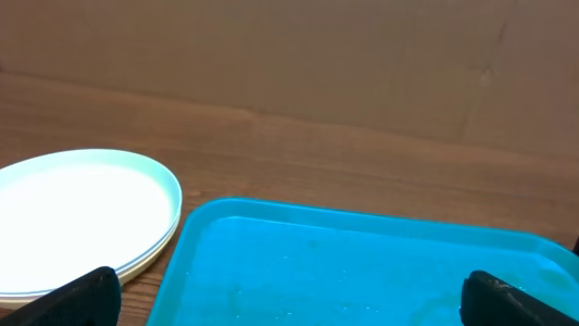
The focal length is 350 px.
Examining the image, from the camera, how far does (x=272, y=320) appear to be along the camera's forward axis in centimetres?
26.6

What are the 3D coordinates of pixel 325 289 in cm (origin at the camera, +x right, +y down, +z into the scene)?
(3.0, 10.7, 29.9)

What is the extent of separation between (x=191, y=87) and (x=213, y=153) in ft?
0.598

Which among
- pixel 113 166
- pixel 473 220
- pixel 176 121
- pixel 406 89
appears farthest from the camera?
pixel 406 89

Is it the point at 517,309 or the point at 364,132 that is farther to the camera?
the point at 364,132

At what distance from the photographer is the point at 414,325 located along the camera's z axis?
28.1 centimetres

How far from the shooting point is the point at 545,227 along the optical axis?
435 millimetres

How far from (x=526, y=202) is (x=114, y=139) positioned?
1.835ft

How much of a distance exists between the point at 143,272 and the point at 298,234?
0.475 feet

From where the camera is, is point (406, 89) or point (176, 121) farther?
point (406, 89)

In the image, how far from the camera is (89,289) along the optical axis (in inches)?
3.21

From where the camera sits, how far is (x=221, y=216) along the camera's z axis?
0.354 m

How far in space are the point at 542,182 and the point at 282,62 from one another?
0.447 metres

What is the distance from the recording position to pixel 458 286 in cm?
32.5

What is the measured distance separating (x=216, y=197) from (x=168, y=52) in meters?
0.301

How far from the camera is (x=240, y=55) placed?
56.5 cm

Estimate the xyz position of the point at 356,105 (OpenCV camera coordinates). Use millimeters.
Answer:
(115, -98, 603)

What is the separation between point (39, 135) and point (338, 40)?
434 millimetres

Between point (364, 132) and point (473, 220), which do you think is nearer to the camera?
point (473, 220)

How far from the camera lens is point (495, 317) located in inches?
3.18

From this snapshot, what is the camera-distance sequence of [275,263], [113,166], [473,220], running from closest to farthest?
[275,263] → [113,166] → [473,220]

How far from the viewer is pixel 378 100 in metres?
0.598

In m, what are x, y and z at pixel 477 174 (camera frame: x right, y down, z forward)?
(0.283, 0.017, 0.527)
